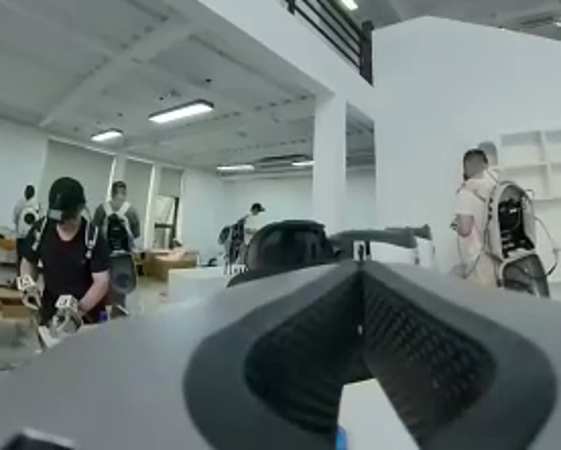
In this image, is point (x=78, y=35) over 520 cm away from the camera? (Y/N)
N
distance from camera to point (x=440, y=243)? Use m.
Close to 2.802 m.
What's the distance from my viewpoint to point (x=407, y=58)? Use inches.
Estimated at 117.4 in.
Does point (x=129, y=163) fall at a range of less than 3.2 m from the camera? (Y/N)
N
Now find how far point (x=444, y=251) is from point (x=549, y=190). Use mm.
It's about 1137 mm.
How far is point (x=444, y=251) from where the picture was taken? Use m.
It's 2.773 m away.
